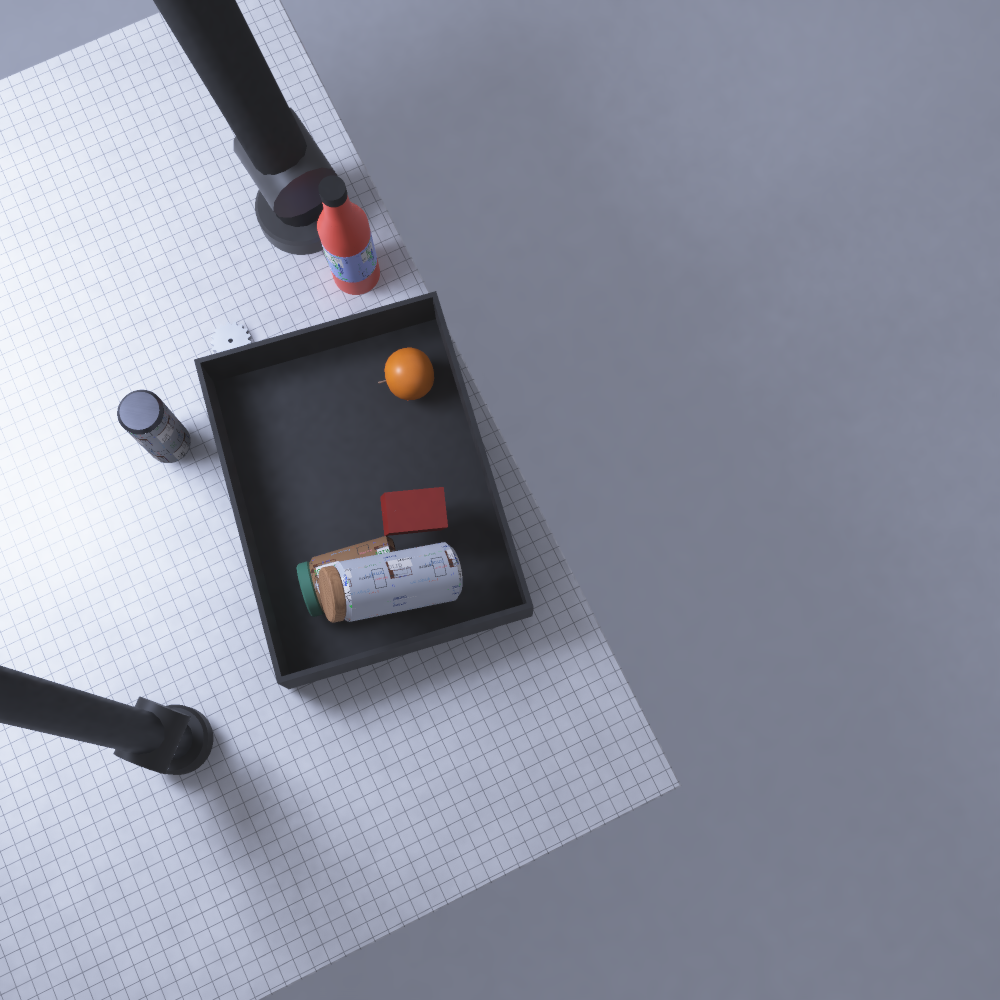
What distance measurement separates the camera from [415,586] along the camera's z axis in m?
1.41

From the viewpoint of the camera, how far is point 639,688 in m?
2.27

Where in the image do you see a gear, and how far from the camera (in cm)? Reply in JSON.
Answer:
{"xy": [228, 336], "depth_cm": 160.0}

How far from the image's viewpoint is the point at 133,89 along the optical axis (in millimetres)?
1690

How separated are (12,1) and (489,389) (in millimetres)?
1274

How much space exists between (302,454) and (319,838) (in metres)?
0.46

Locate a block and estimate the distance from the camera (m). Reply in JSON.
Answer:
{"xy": [414, 511], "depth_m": 1.450}

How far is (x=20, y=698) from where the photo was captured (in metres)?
1.07

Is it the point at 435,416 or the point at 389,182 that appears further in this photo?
the point at 389,182

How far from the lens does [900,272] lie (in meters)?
2.45

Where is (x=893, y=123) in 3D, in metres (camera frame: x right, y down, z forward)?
(0.774, -0.740, 2.519)

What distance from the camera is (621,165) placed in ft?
8.21

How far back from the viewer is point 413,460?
1567 mm

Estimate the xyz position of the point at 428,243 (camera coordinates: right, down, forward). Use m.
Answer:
(-0.138, -0.494, 2.468)

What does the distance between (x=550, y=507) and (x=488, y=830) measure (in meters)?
0.96

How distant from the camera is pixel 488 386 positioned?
7.874 ft

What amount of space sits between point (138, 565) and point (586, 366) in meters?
1.10

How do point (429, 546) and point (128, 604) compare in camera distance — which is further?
point (128, 604)

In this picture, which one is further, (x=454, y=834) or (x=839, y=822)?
(x=839, y=822)
